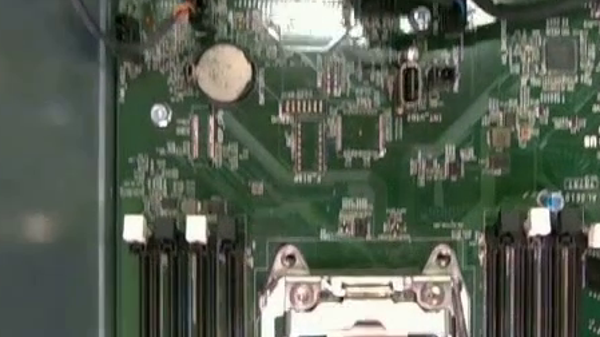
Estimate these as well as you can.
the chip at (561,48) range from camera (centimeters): 19.7
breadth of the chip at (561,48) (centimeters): 1.3
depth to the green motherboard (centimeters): 19.8
